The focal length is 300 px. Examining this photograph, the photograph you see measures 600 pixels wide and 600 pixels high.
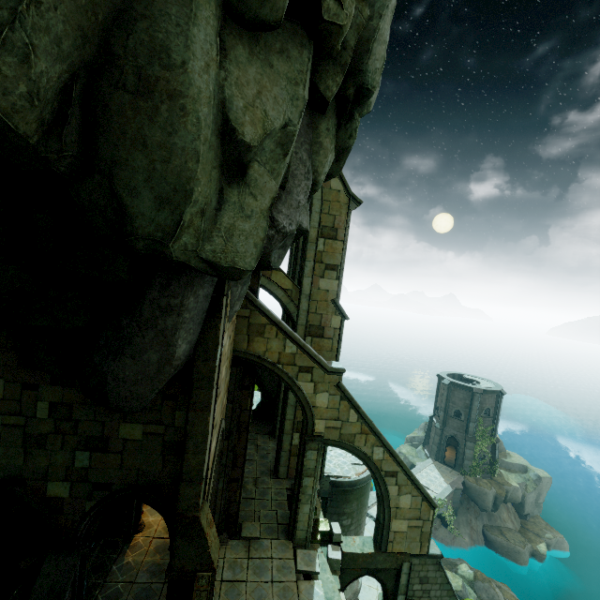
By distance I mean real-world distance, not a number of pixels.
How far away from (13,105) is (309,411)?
1163 centimetres

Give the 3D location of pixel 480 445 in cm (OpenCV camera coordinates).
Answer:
(2036, 1645, 3384)

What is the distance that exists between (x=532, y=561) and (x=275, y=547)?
3379 centimetres

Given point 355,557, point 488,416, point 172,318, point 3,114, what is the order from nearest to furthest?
point 3,114 < point 172,318 < point 355,557 < point 488,416

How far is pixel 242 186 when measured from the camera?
243 inches

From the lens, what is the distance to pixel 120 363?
6.50 meters

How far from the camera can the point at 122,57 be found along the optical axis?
4453 mm

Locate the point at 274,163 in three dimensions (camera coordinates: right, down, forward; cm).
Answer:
(-58, -304, 670)

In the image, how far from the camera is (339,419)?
12383 mm

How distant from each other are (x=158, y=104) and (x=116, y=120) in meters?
0.72

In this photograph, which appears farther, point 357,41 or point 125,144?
point 357,41

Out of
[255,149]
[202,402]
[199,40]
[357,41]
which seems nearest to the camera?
[199,40]

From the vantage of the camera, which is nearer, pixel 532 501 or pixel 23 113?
pixel 23 113

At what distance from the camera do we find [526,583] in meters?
29.1

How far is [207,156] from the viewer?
211 inches

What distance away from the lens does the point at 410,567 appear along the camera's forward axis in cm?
1314

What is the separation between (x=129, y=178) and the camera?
17.0 feet

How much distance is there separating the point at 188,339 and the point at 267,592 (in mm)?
9811

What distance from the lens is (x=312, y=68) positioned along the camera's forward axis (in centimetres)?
739

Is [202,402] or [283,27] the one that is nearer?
[283,27]

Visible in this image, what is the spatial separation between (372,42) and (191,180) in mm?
7072

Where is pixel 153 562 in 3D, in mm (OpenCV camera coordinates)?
(-5357, 9567, 10953)

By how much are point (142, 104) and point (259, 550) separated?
48.7ft
